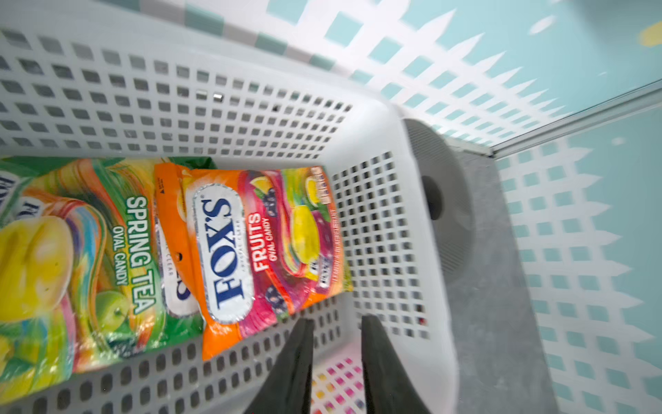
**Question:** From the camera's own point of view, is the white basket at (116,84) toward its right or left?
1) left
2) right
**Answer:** 1)

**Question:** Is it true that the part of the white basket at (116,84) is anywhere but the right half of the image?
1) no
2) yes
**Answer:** 2)

